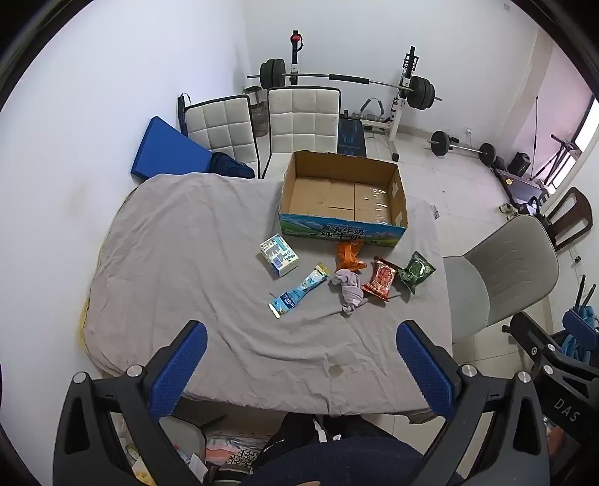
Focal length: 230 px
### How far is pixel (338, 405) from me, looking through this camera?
Pixel (338, 405) sits about 17.0 inches away.

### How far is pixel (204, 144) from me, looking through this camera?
Pixel (204, 144) sits about 43.0 inches away.

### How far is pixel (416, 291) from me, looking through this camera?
Pixel (416, 291) sits about 22.0 inches away.

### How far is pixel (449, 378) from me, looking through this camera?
Pixel (449, 378) sits about 2.6 inches away.

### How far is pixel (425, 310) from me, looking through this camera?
Pixel (425, 310) sits about 21.1 inches away.

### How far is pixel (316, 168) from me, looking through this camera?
Pixel (316, 168) sits about 27.6 inches away.

